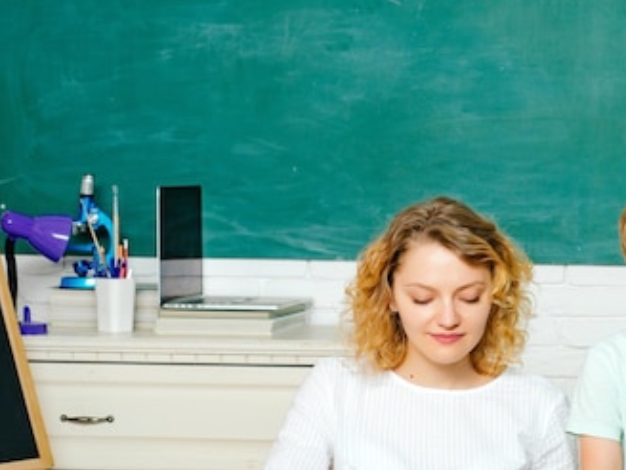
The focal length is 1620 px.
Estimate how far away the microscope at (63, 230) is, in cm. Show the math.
Endpoints: (4, 252), (113, 219)
Physical size ~ 27.0 cm
Apparent size = sqrt((113 - 4)**2 + (252 - 219)**2) = 114 px
Depth = focal length * physical size / apparent size = 1620 * 27.0 / 114 = 383.7 cm
